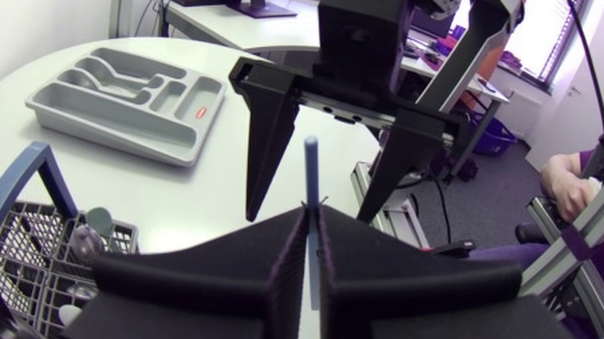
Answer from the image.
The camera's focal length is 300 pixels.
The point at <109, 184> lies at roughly forty centimetres from the camera.
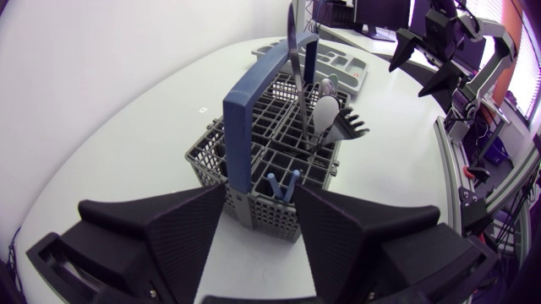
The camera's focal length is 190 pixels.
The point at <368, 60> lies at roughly seventy-four centimetres from the camera.
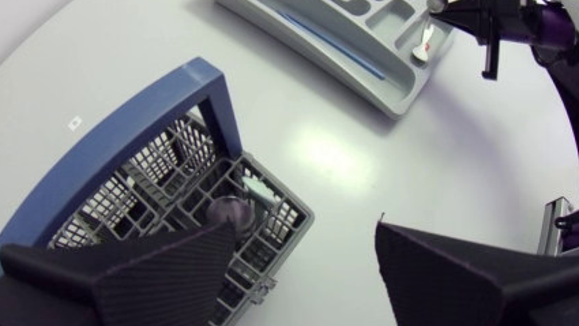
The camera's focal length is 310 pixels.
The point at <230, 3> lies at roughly forty-one centimetres from the camera.
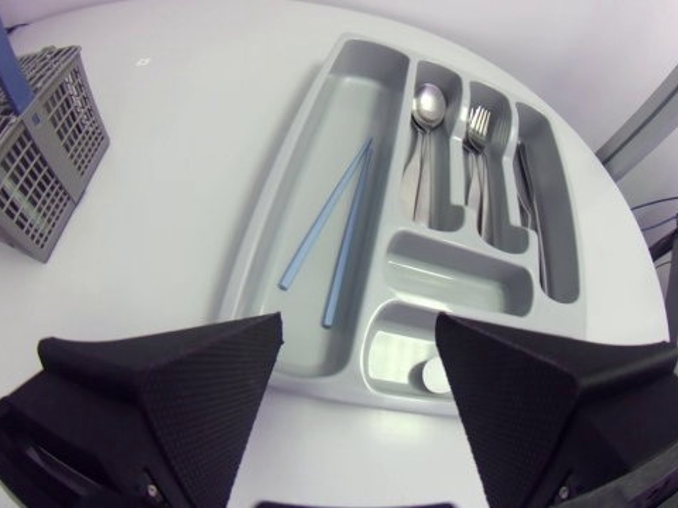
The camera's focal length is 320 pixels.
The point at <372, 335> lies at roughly twenty-two centimetres from the camera.
